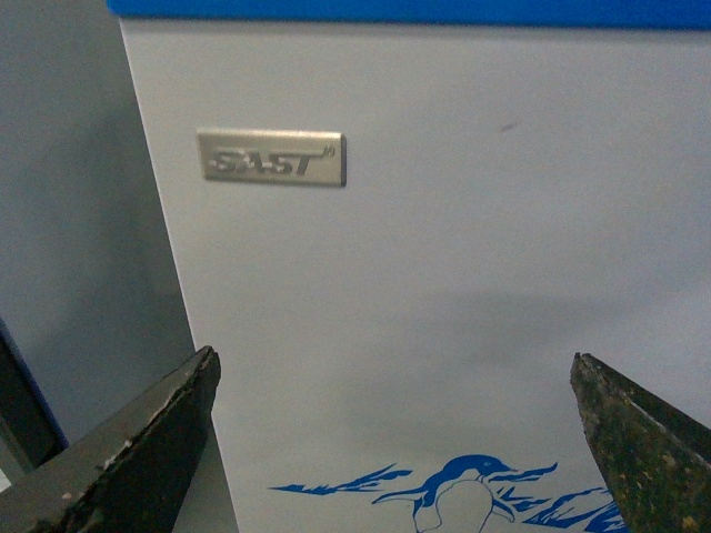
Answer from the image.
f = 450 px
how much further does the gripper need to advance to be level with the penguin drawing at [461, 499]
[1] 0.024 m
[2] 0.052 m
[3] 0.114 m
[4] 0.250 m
3
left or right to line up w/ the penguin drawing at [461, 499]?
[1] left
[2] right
2
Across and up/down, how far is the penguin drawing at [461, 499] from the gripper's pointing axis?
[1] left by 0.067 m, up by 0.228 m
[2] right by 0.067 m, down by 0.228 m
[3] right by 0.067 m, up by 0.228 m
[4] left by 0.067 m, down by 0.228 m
2
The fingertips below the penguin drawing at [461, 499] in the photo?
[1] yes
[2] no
2
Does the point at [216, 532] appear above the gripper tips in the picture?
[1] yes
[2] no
2
